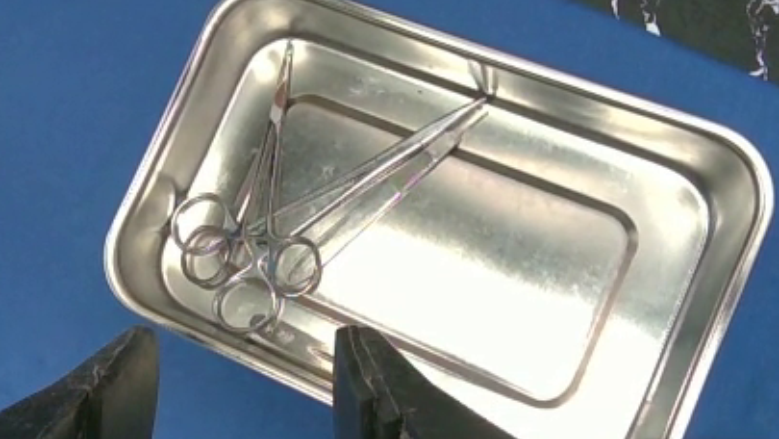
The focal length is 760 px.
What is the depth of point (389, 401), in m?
0.100
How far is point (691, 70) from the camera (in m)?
0.328
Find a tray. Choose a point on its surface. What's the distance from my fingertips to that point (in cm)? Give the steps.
Where the fingertips would meet: pixel (242, 339), depth ≈ 14.9 cm
Tray: pixel (558, 276), depth ≈ 33.0 cm
Forward = object depth - fingertip depth = 33.0 - 14.9 = 18.1 cm
Right of the fingertips ≈ 12.8 cm
Down from the fingertips ≈ -0.7 cm
Total distance = sqrt(forward^2 + right^2 + down^2) = sqrt(18.1^2 + 12.8^2 + (-0.7)^2) = 22.2 cm
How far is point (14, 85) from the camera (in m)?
0.397
